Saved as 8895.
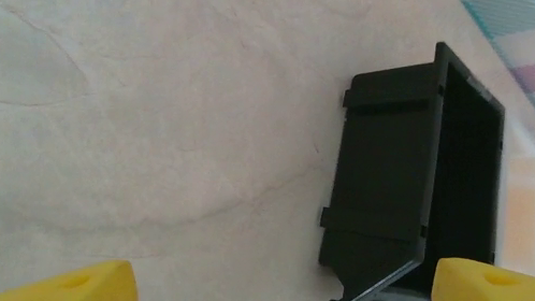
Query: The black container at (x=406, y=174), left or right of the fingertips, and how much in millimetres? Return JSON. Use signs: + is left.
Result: {"left_mm": -78}
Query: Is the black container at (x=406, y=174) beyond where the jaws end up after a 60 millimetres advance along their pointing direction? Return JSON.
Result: {"result": true}
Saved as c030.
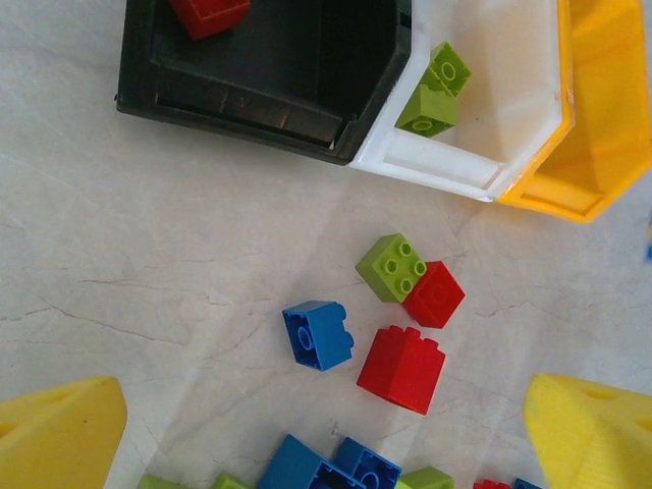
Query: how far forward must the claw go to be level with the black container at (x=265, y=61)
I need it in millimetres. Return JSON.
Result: {"result_mm": 193}
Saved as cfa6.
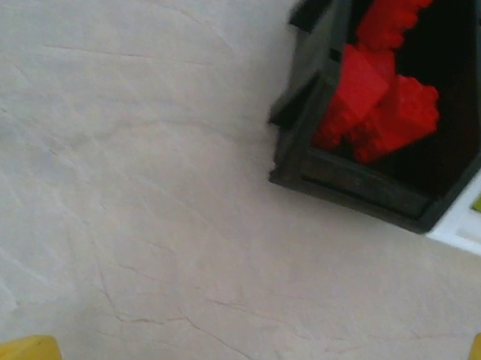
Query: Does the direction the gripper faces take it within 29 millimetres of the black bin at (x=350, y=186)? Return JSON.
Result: {"result": false}
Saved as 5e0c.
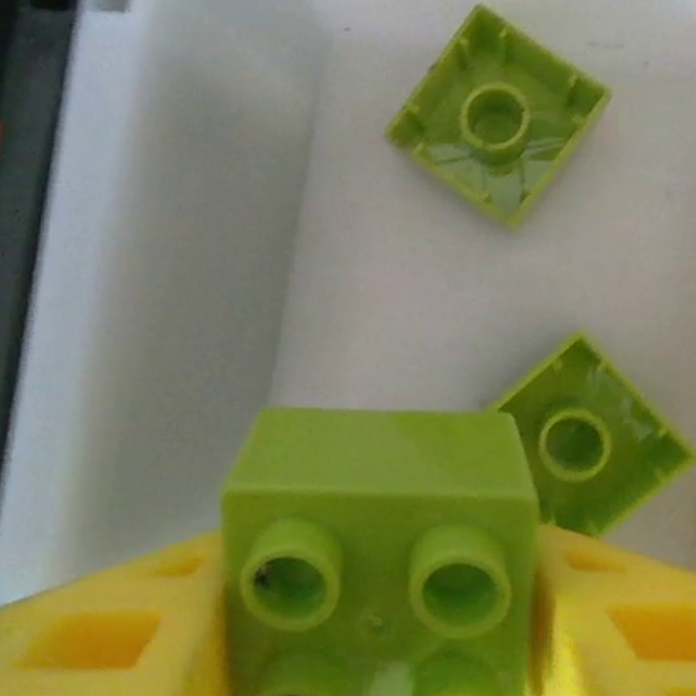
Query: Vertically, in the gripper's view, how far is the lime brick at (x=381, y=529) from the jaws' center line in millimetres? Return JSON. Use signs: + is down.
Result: {"down_mm": -20}
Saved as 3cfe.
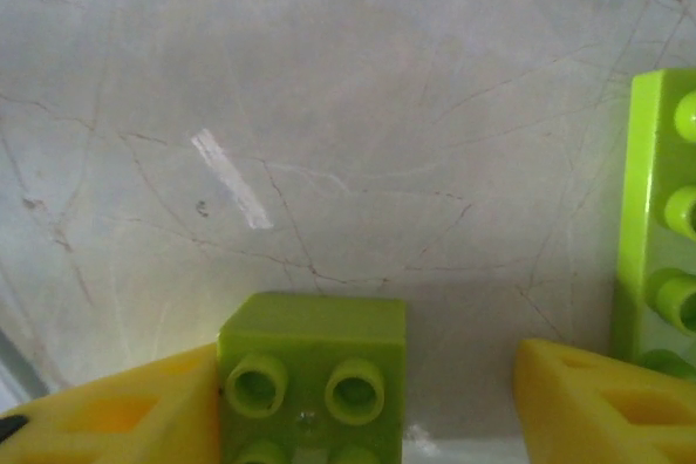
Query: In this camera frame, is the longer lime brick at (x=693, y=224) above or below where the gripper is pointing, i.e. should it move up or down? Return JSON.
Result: {"result": "up"}
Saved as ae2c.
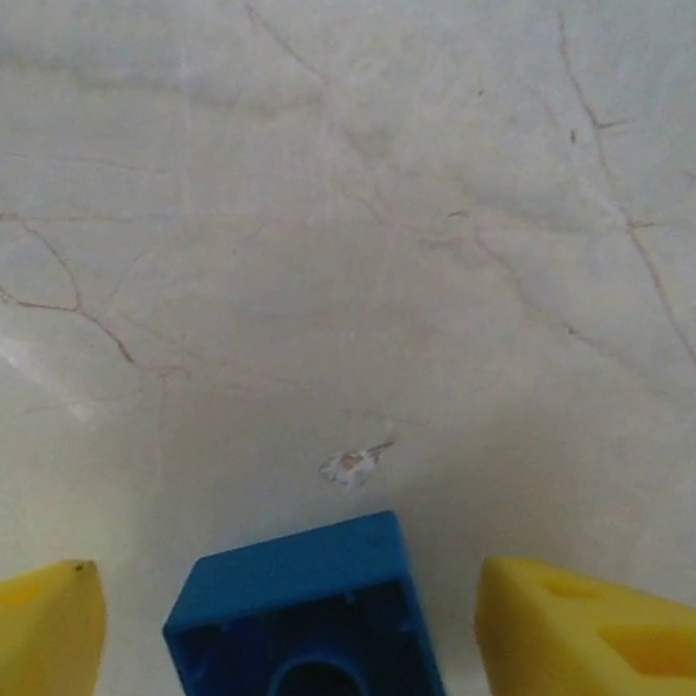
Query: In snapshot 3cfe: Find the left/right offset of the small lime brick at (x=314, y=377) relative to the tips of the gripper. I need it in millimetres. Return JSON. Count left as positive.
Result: {"left_mm": 11}
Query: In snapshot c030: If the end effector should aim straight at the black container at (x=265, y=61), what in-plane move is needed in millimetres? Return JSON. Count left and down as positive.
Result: {"left_mm": 33, "down_mm": -67}
